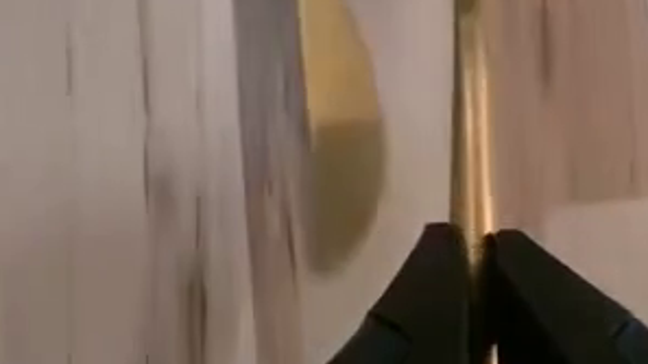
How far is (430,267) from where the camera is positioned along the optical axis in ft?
0.291

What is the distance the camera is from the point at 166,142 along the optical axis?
142 millimetres

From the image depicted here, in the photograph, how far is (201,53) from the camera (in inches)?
5.62

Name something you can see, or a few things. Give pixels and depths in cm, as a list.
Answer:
- thin gold-tan utensil (472,70): 14.2 cm

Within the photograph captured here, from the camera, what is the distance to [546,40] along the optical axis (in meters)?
0.144

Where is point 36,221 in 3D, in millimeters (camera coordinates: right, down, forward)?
(-53, 7, 141)

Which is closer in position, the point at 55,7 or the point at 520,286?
the point at 520,286

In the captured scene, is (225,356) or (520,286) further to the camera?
(225,356)

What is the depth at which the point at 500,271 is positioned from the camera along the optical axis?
88 millimetres

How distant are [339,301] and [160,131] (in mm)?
48

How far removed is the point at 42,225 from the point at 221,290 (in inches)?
1.38

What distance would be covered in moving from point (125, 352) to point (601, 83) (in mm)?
108

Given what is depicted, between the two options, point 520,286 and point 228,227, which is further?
point 228,227

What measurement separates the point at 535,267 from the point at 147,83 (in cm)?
8.7

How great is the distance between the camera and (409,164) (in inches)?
5.55

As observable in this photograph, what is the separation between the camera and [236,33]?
0.469 ft

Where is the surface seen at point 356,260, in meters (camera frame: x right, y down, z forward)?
(0.007, 0.015, 0.141)

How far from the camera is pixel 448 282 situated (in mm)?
84
